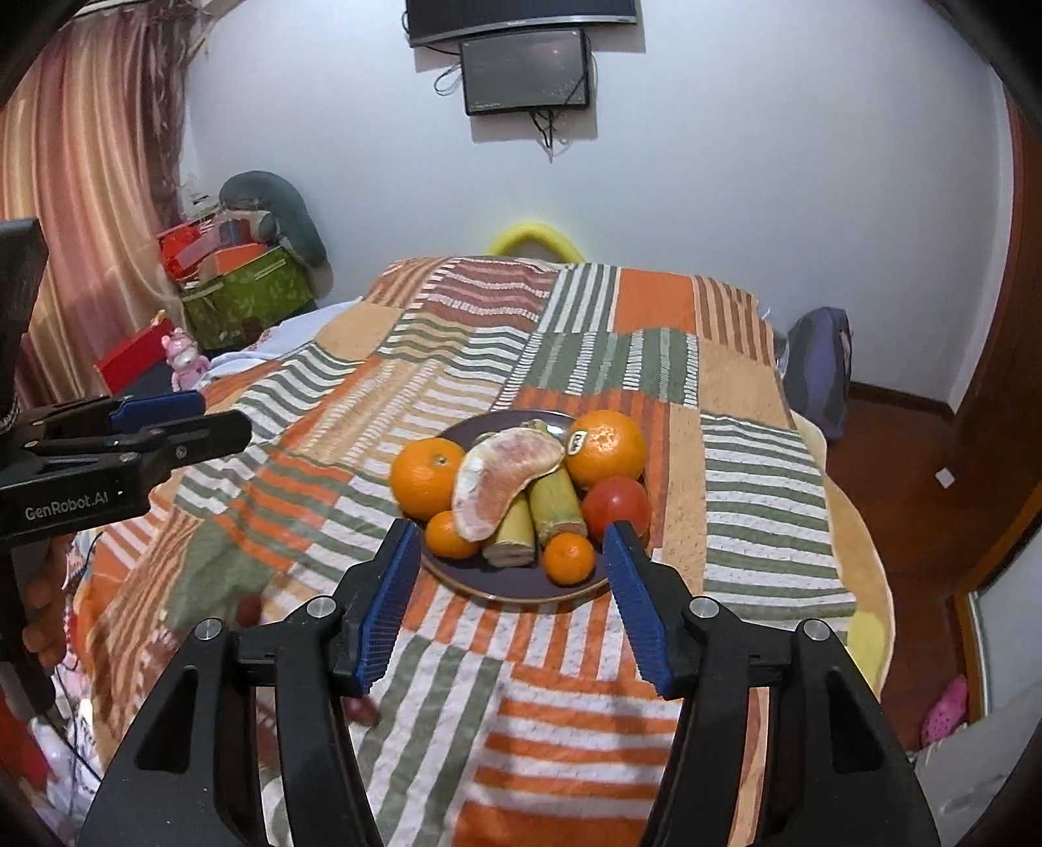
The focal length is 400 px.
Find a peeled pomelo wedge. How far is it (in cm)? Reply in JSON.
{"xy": [502, 479], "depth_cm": 26.9}
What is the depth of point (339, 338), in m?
0.527
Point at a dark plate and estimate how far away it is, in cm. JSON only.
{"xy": [521, 587], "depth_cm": 24.7}
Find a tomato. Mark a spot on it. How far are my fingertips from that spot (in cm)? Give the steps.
Where the fingertips would meet: at (512, 543), depth: about 12.9 cm
Tomato: at (619, 502), depth: about 25.4 cm
Ahead = object depth - fingertip depth = 25.4 - 12.9 = 12.5 cm
Right of the fingertips: about 7.1 cm
Down from the fingertips: about 0.9 cm
Total distance = sqrt(ahead^2 + right^2 + down^2) = sqrt(12.5^2 + 7.1^2 + 0.9^2) = 14.4 cm
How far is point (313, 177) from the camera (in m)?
1.239
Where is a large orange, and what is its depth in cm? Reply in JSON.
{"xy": [427, 476], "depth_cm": 27.2}
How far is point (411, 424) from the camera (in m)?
0.395
